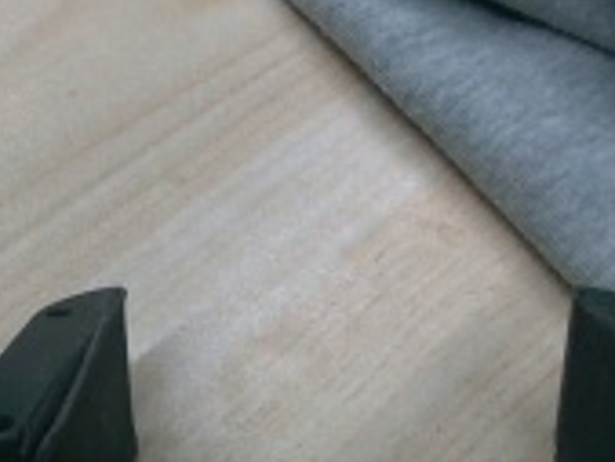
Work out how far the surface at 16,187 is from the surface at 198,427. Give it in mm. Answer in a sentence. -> From the surface at 16,187 to the surface at 198,427 it is 48 millimetres.
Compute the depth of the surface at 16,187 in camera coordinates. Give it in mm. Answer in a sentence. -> From the viewpoint of this photo, the surface at 16,187 is 123 millimetres away.
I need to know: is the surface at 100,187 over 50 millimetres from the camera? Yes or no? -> Yes
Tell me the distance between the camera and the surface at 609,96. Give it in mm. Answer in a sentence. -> The image puts the surface at 609,96 at a depth of 126 millimetres.
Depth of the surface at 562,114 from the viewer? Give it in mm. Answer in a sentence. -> From where the picture was taken, the surface at 562,114 is about 122 millimetres away.
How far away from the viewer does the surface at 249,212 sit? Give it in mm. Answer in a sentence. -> The camera is separated from the surface at 249,212 by 123 millimetres.
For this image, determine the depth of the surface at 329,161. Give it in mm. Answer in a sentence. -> The camera sees the surface at 329,161 at a depth of 127 millimetres.
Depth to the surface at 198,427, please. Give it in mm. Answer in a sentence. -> The image puts the surface at 198,427 at a depth of 107 millimetres.
